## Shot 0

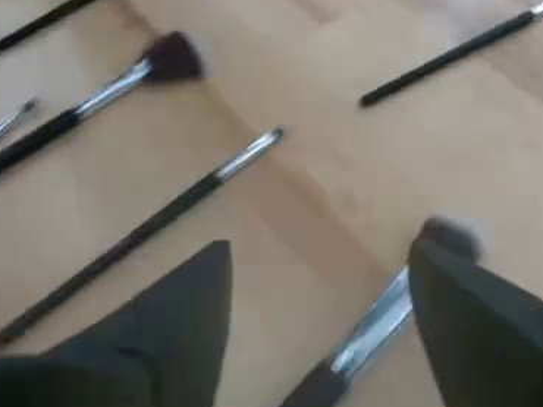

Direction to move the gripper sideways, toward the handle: left.
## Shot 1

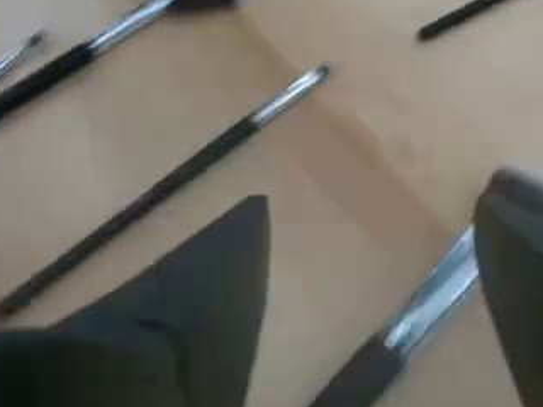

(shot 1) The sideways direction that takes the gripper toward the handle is left.
